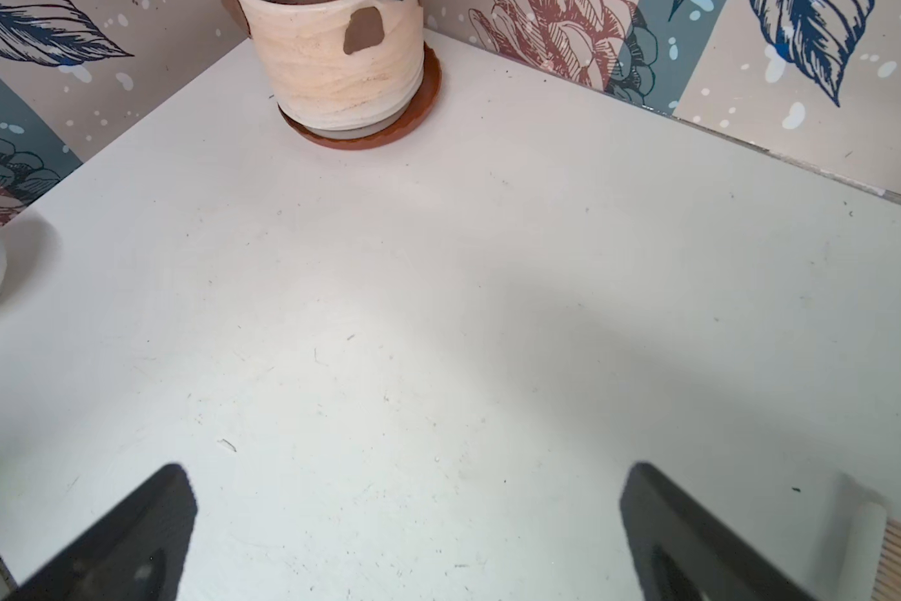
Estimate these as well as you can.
<question>Compute the left/right, up/down and forward/back components of the move to the ceramic pot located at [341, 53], in the hand frame. Roughly is fine.</question>
<answer>7 centimetres left, 5 centimetres up and 41 centimetres forward</answer>
<question>Given the gripper's current pointing direction, how far ahead of the fingertips is the brush? Roughly is fine.</question>
<answer>Roughly 11 centimetres</answer>
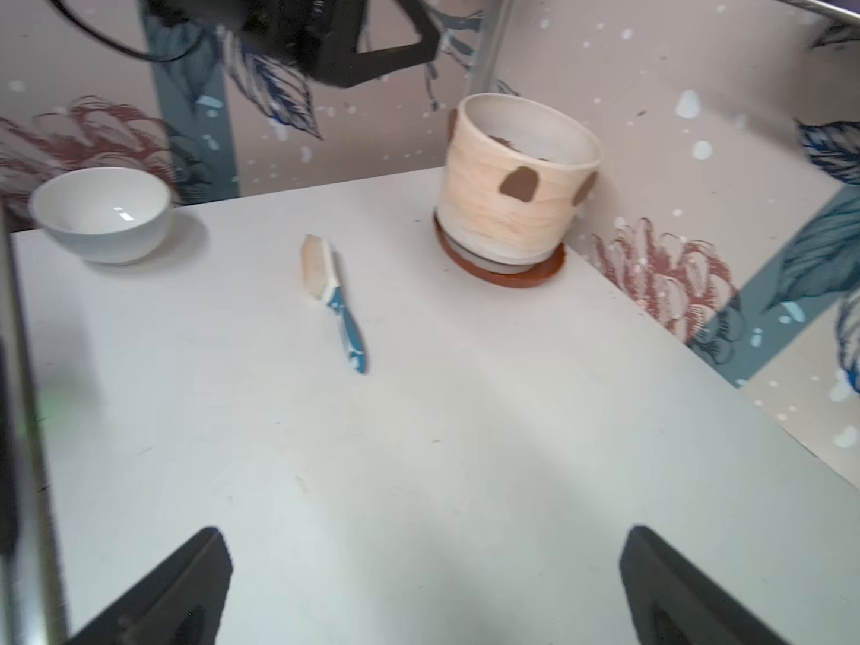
<question>Compute the left/right, up/down and forward/back components of the move to the ceramic pot located at [507, 154], in the hand frame. Roughly is fine.</question>
<answer>9 centimetres right, 4 centimetres up and 43 centimetres forward</answer>
<question>Given the gripper's current pointing direction, how far ahead of the fingertips is the blue handle? Roughly is fine.</question>
<answer>Roughly 33 centimetres</answer>
